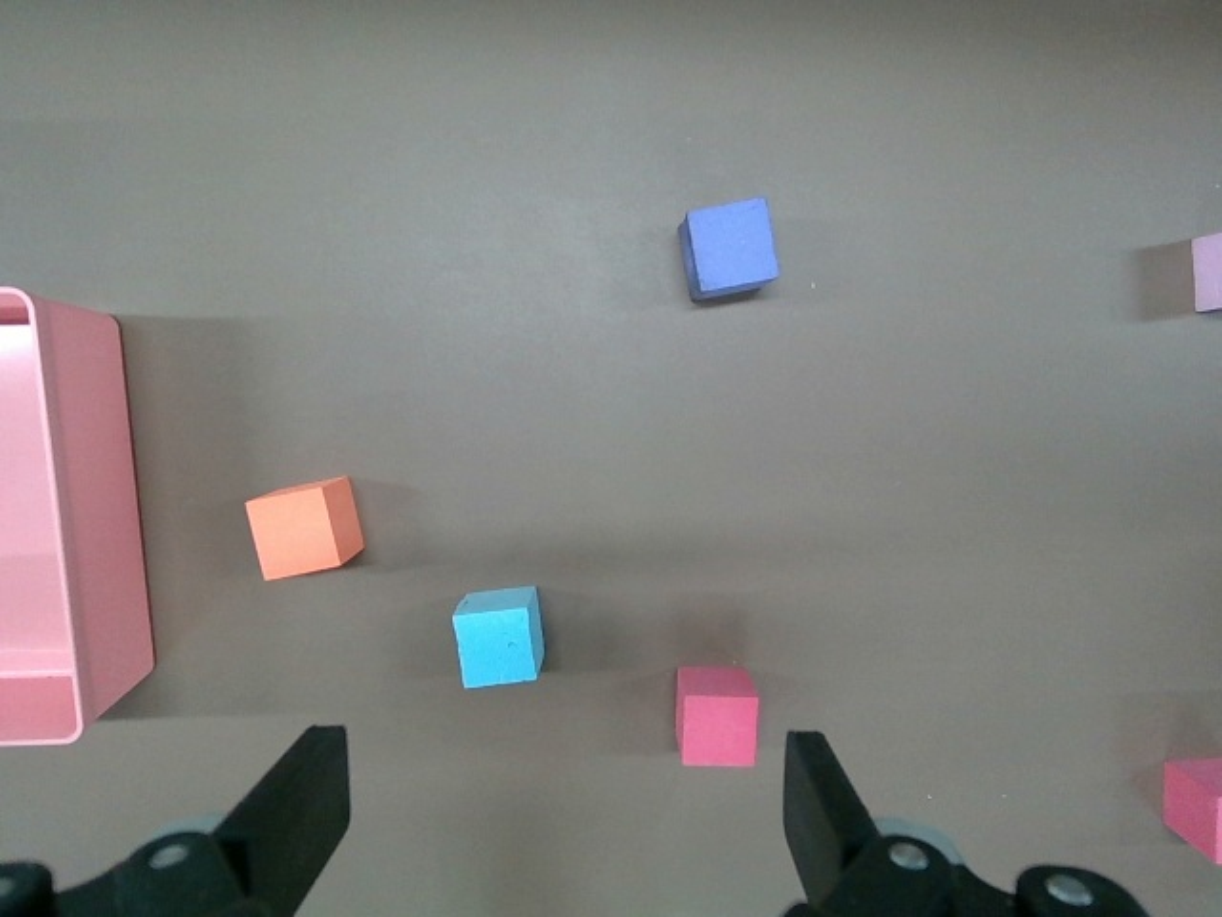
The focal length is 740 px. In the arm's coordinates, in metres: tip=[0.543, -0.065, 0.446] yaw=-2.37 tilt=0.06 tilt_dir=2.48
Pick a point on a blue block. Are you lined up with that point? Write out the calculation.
Blue block: at (499, 629)
Spot straight below the gripper: (600, 460)
Error right in the image ≈ -0.078 m
Error up in the image ≈ -0.119 m
Image right, in the arm's axes = (cos(yaw), sin(yaw)) = (cos(-2.37), sin(-2.37)) = (-0.717, -0.697)
Image up, in the arm's axes = (-sin(yaw), cos(yaw)) = (0.697, -0.717)
Move = error right * image right + error up * image up = -0.078 * (-0.717, -0.697) + (-0.119) * (0.697, -0.717) = (-0.027, 0.140) m
Target = tip + move = (0.543, -0.065) + (-0.027, 0.140) = (0.516, 0.075) m
Length of the move = sqrt((-0.027)^2 + 0.140^2) = 0.143 m
Lined up (within 0.02 m)? 0.143 >= 0.02, so no
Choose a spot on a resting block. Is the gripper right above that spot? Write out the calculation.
Resting block: at (715, 698)
Spot straight below the gripper: (600, 460)
Error right in the image ≈ 0.087 m
Error up in the image ≈ -0.180 m
Image right, in the arm's axes = (cos(yaw), sin(yaw)) = (cos(-2.37), sin(-2.37)) = (-0.717, -0.697)
Image up, in the arm's axes = (-sin(yaw), cos(yaw)) = (0.697, -0.717)
Move = error right * image right + error up * image up = 0.087 * (-0.717, -0.697) + (-0.180) * (0.697, -0.717) = (-0.188, 0.068) m
Target = tip + move = (0.543, -0.065) + (-0.188, 0.068) = (0.355, 0.003) m
Length of the move = sqrt((-0.188)^2 + 0.068^2) = 0.200 m
Lined up (within 0.02 m)? 0.200 >= 0.02, so no
